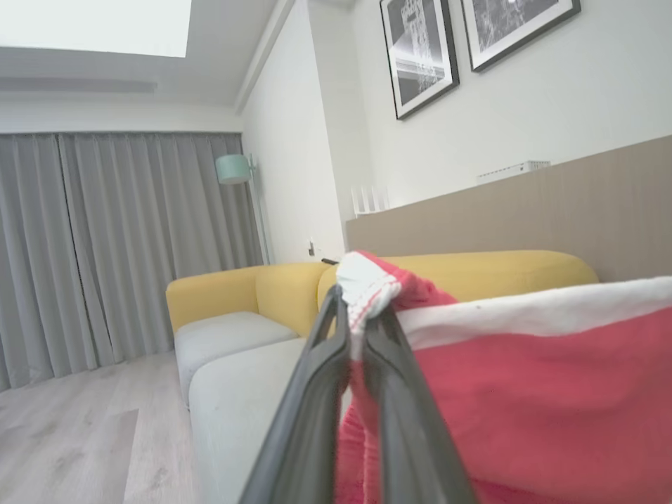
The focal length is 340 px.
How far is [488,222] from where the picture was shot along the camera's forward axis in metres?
1.09

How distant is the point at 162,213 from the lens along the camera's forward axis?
10.982 ft

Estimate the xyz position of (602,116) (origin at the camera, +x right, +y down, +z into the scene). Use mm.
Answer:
(803, -412, 993)

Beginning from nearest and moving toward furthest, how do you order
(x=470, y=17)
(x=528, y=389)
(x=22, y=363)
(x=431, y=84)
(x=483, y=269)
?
1. (x=528, y=389)
2. (x=483, y=269)
3. (x=470, y=17)
4. (x=431, y=84)
5. (x=22, y=363)

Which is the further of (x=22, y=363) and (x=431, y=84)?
(x=22, y=363)

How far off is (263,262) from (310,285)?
2067 mm

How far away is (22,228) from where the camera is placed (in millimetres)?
2890

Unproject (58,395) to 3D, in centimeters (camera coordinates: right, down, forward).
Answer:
(-192.5, 99.6, 237.2)

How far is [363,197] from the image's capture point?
1962mm

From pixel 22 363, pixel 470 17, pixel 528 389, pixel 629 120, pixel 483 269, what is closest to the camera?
pixel 528 389

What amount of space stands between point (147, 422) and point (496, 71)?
226.5 centimetres

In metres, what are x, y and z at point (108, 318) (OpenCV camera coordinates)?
(-2.006, 0.592, 3.079)

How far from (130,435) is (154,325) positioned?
1770 millimetres

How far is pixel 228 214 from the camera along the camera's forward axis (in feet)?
11.88

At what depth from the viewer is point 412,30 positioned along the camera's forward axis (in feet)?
5.26

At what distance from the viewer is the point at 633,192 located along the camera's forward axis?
729mm

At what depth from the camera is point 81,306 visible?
3006 millimetres

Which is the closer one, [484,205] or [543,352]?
[543,352]

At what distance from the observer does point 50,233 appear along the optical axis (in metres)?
2.95

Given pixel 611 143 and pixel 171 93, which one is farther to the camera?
pixel 171 93

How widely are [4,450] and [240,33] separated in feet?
9.42

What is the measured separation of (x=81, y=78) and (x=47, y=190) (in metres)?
0.97

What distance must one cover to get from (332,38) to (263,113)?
3.681ft
